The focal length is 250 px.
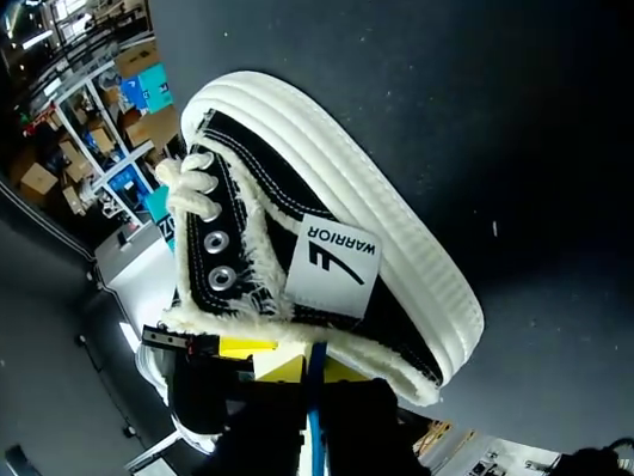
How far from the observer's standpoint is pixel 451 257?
0.11 metres

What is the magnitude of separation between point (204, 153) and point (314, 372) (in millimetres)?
128

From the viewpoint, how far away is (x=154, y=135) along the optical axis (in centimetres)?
123.3

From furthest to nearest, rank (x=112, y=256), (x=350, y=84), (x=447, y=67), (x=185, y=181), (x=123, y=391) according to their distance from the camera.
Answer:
(x=112, y=256) > (x=123, y=391) > (x=185, y=181) > (x=350, y=84) > (x=447, y=67)

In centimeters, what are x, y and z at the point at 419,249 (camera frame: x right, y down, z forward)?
(4.7, 0.5, 10.8)

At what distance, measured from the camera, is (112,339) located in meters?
2.58

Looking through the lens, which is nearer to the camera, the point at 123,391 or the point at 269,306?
the point at 269,306

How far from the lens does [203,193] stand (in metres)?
0.12

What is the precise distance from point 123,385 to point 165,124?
11.305 feet

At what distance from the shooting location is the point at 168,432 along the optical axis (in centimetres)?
222.2

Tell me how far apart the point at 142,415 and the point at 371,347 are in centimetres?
398.6

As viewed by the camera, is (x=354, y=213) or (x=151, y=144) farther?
(x=151, y=144)

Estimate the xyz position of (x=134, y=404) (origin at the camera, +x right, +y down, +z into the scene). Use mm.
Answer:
(-2552, 2270, 2208)

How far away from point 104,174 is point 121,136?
463 millimetres

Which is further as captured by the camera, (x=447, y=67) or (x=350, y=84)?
(x=350, y=84)

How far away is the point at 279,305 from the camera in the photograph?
9.9cm

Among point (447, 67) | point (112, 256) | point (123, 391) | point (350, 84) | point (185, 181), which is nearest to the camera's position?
point (447, 67)

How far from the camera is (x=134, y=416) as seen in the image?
2.10m

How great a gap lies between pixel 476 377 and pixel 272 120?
0.22m

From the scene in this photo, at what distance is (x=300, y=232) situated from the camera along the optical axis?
105 millimetres

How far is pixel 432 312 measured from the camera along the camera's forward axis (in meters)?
0.10

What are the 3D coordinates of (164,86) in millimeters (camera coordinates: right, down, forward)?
(-801, -833, 981)

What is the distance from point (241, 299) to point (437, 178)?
0.10m
